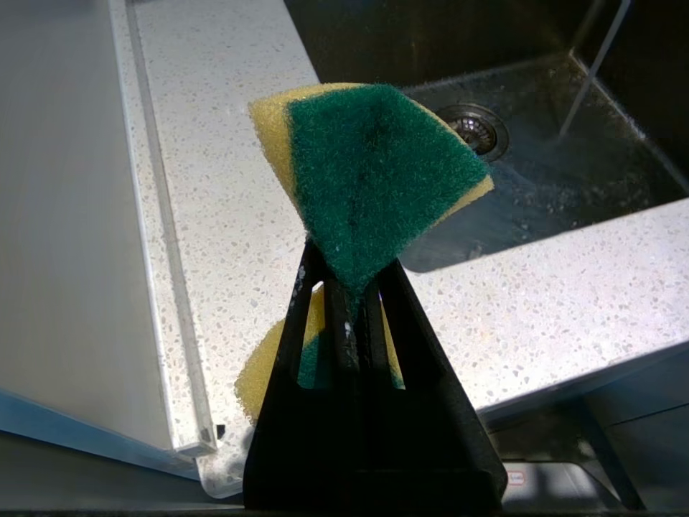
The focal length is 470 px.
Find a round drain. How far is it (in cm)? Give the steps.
Location: (472, 120)
Edge pixels: (456, 105), (503, 151)
Size in pixels = √((503 − 456)² + (151 − 105)²) = 66 px
Actual size ≈ 10.4 cm
Distance = focal length × actual size / size in pixels = 470 × 10.4 / 66 = 74.1 cm
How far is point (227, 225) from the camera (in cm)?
36.9
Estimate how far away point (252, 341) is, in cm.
32.1
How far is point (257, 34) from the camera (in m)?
0.49
